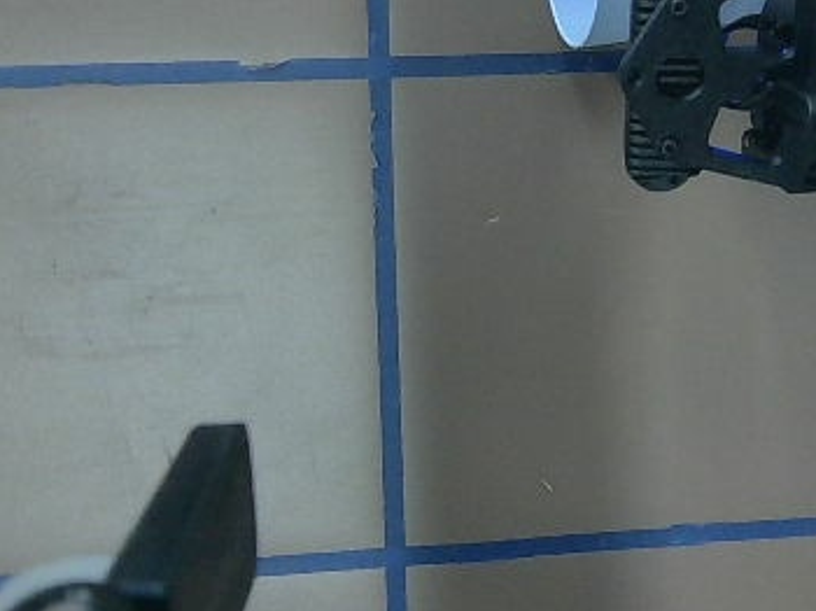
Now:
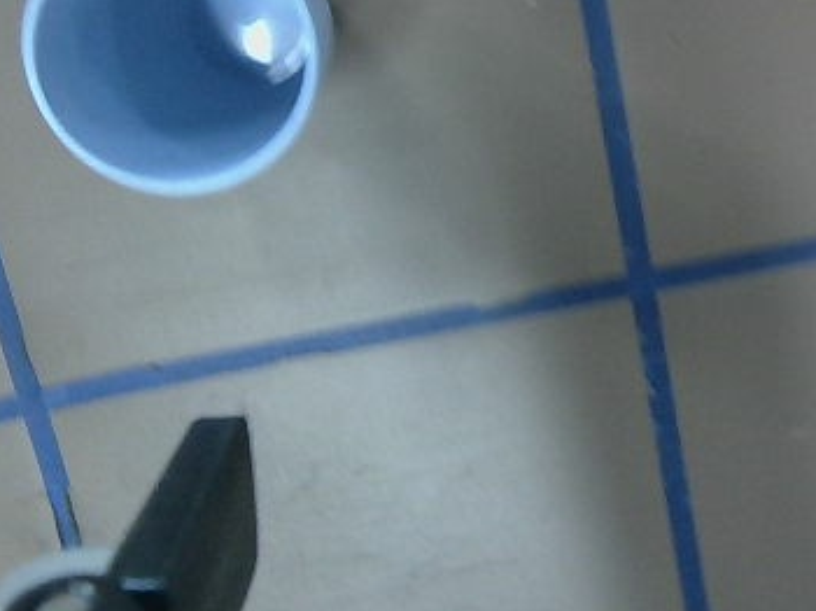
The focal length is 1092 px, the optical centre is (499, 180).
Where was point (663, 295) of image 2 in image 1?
[396, 80]
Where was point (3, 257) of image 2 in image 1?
out of view
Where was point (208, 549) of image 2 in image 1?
on the gripper
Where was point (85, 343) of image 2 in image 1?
out of view
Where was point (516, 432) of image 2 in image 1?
[258, 180]
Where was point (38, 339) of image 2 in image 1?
out of view
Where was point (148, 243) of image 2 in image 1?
out of view
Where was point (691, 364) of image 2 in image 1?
[413, 144]
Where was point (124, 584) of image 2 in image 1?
on the gripper
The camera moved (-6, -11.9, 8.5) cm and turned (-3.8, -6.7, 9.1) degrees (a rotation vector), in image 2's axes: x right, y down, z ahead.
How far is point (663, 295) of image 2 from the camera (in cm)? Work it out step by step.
Same point in image 1: (396, 80)
Lens distortion: small
Corrected for the turn = (396, 80) rotated by (3.8, 6.7, -9.1) degrees = (503, 15)
Disparity in y = 15 - 295 = -280 px
Pixels from centre = 15 - 180 = -165 px
Depth = (focal length · move down - pixels from centre · move ahead) / disparity = (1092 · (-11.9) - (-165) · 8.5) / (-280) = (-12994.8 - (-1402.5)) / (-280) = -11592.3 / (-280) = 41.4 cm
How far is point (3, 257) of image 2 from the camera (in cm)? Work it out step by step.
Same point in image 1: out of view, so can't triangulate
Depth ≈ 41.4 cm
